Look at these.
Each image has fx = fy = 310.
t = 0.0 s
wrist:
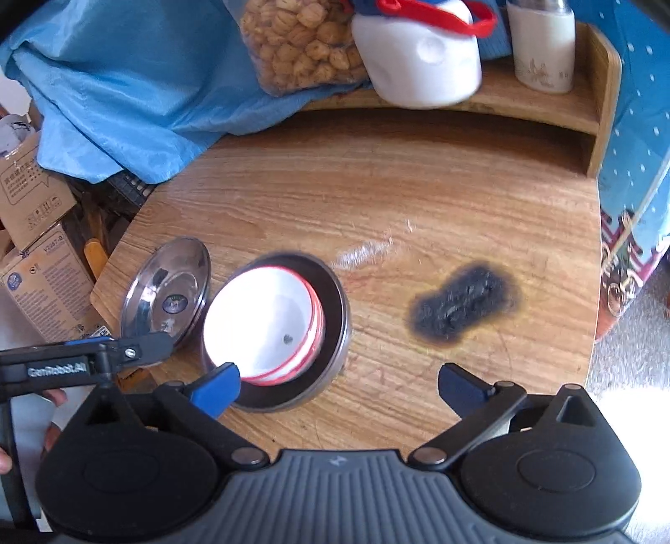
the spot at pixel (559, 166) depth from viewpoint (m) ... 0.24
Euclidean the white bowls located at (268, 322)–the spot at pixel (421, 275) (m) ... 0.13
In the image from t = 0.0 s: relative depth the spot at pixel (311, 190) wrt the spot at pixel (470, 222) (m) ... 0.09
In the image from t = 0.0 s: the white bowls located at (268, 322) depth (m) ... 0.23
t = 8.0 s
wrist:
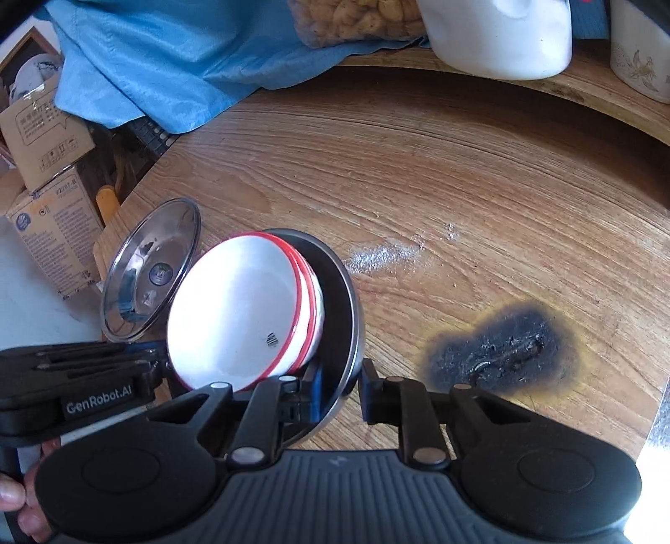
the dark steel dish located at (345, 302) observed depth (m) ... 0.13
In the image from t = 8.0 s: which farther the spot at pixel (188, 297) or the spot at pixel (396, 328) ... spot at pixel (396, 328)
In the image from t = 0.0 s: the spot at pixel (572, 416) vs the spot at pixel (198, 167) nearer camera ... spot at pixel (572, 416)
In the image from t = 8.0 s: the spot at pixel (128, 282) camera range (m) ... 0.29
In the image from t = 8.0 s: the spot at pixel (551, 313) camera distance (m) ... 0.15
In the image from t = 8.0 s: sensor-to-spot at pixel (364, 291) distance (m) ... 0.20
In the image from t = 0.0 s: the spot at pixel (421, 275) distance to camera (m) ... 0.25
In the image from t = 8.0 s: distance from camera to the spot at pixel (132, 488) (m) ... 0.04
